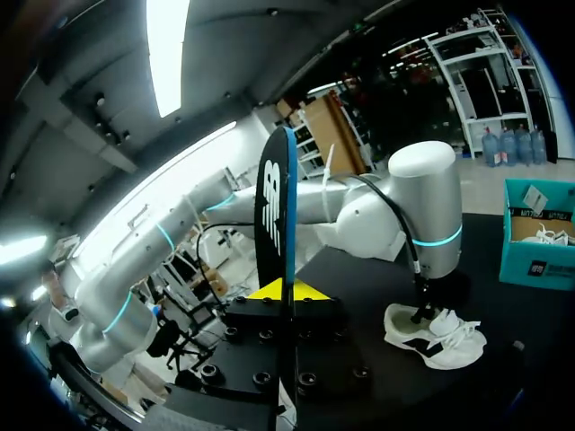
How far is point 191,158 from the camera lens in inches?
159.53

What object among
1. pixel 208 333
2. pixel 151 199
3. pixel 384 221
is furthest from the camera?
pixel 151 199

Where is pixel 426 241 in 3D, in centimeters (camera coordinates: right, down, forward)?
(18.0, 3.9, 19.8)

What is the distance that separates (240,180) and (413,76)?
4.105m

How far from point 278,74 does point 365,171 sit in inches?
115.29

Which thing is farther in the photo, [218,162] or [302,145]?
[302,145]

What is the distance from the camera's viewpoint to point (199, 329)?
1.494 metres

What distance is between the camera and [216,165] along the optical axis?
4.275m

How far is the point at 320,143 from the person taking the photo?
3.663m

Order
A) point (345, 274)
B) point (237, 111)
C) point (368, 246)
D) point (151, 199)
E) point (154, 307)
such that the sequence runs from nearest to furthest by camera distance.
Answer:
point (368, 246) → point (345, 274) → point (154, 307) → point (151, 199) → point (237, 111)

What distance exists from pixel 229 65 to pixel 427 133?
4064 mm

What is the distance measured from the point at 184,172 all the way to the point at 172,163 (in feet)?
1.303

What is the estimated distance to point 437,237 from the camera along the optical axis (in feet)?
0.610

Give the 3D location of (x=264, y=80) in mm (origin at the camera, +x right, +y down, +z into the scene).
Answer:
(-584, -3286, 3942)

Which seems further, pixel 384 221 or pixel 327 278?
pixel 327 278

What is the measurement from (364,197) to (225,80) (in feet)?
14.604

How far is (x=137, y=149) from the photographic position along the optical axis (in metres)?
3.254

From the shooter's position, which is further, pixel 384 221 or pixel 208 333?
pixel 208 333

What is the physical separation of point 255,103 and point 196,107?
1702mm

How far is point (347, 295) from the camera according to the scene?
23.26 inches

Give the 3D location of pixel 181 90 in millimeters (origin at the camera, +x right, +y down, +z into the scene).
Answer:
(-1168, -1323, 1528)

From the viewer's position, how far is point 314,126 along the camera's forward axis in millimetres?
3514

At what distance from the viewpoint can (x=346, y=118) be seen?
3.115 m
